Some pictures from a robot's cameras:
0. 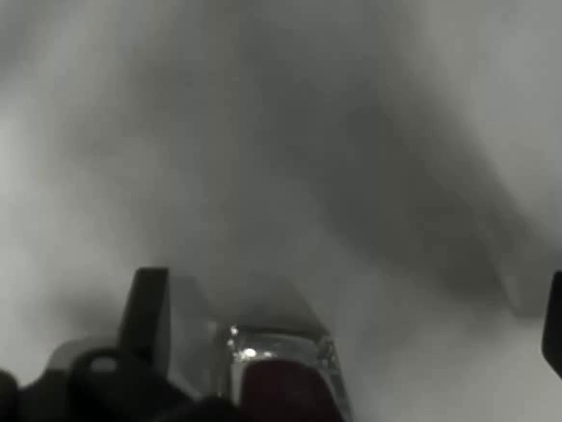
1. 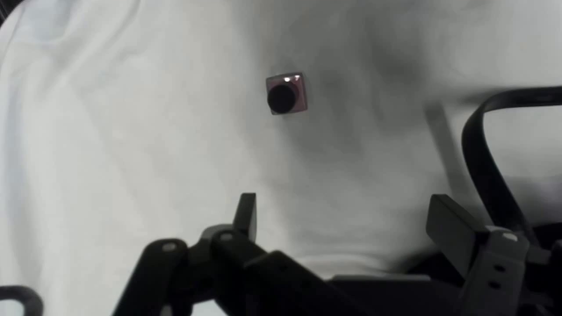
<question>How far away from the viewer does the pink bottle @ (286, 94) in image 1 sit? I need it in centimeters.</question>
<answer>roughly 21.5 cm</answer>
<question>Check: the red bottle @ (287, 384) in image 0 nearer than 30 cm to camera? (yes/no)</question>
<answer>yes</answer>
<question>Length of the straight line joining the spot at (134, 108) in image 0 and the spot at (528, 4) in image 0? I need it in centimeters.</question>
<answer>roughly 8.9 cm</answer>
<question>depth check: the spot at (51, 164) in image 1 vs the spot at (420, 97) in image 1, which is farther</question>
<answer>the spot at (51, 164) in image 1</answer>
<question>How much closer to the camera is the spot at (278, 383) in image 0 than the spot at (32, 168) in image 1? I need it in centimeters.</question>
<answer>15.5 cm</answer>
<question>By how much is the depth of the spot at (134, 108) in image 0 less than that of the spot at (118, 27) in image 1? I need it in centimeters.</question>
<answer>10.8 cm</answer>
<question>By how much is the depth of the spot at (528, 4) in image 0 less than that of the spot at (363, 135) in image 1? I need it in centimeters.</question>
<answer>11.6 cm</answer>
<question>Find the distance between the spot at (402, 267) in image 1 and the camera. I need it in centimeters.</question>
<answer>roughly 29.7 cm</answer>
